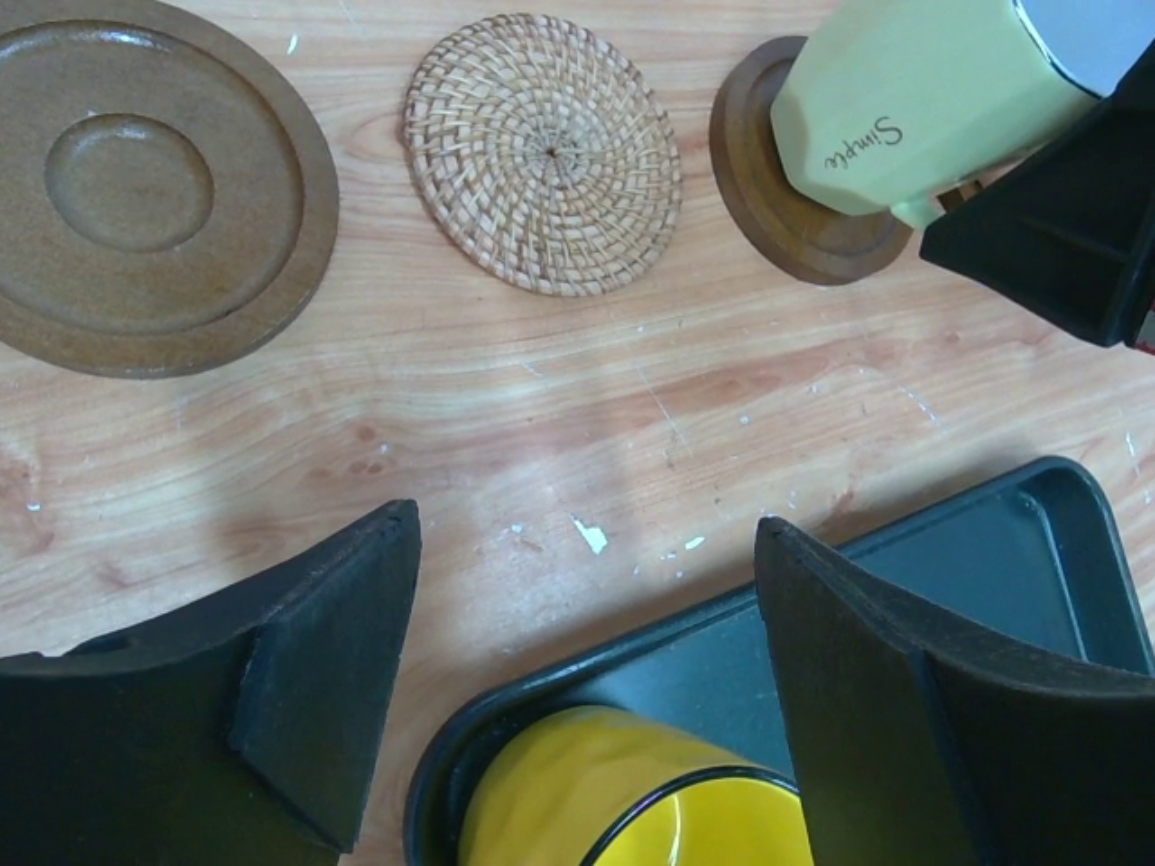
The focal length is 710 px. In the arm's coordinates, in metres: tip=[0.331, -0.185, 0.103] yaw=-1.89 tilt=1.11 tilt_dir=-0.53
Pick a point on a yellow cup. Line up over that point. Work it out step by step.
Yellow cup: at (600, 785)
Spot straight below the gripper: (478, 542)
Offset right in the image ~ 0.016 m
Offset up in the image ~ -0.060 m
Image right, in the arm's axes = (cos(yaw), sin(yaw)) = (cos(-1.89), sin(-1.89)) = (-0.314, -0.949)
Image up, in the arm's axes = (-sin(yaw), cos(yaw)) = (0.949, -0.314)
Move = offset right * image right + offset up * image up = 0.016 * (-0.314, -0.949) + (-0.060) * (0.949, -0.314) = (-0.062, 0.004) m
Goal = tip + move = (0.331, -0.185) + (-0.062, 0.004) = (0.269, -0.181) m
Distance to move = sqrt((-0.062)**2 + 0.004**2) = 0.062 m
Lined up before moving (within 0.02 m)? 0.062 >= 0.02, so no
